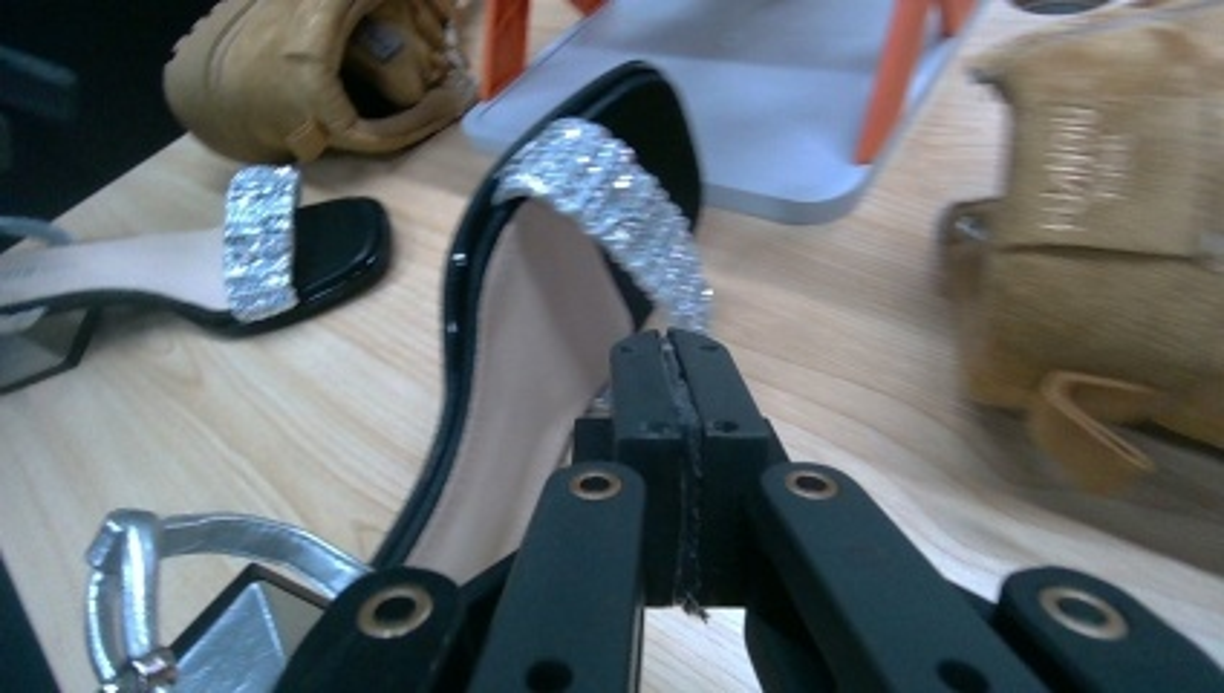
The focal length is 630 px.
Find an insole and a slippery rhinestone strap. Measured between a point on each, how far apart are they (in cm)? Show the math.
Insole: pixel (555, 319), depth ≈ 20.5 cm
Slippery rhinestone strap: pixel (575, 168), depth ≈ 17.0 cm
Gap across the image ≈ 4.0 cm
Depth gap = 20.5 - 17.0 = 3.5 cm
Total distance = √(gap across the image² + depth gap²) = √(4.0² + 3.5²) = 5.3 cm
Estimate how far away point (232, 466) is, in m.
0.261
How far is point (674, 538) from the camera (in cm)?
7.8
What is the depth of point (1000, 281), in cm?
14.4
